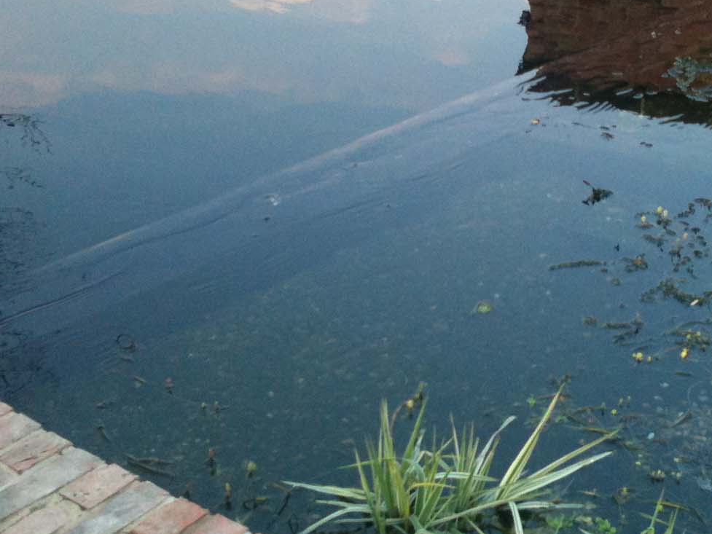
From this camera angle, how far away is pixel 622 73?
456cm

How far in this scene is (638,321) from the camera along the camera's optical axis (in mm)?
3272

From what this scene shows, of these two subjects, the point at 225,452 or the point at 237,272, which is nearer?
the point at 225,452

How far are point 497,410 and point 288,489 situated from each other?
0.50 m

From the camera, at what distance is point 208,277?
3540 mm

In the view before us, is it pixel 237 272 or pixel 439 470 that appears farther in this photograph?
pixel 237 272

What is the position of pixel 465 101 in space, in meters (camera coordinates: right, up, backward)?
(0.36, 0.55, -4.39)

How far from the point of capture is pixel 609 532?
266 cm

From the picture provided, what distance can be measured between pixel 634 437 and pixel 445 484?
0.46 m

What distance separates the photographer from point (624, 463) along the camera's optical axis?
2845mm

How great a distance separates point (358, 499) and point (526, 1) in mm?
2843

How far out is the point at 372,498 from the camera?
106 inches

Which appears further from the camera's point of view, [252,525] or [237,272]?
[237,272]

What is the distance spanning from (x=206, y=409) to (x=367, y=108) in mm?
1568

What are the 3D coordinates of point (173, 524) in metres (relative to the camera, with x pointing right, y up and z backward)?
(-0.32, -0.46, -2.50)

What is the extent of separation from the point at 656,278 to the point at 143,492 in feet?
4.87

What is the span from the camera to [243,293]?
137 inches

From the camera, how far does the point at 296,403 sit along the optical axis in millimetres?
3078

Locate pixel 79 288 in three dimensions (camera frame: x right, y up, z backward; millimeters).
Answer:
(-699, -51, -3514)

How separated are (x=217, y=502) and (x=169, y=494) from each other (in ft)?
0.57

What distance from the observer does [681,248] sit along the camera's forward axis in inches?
139
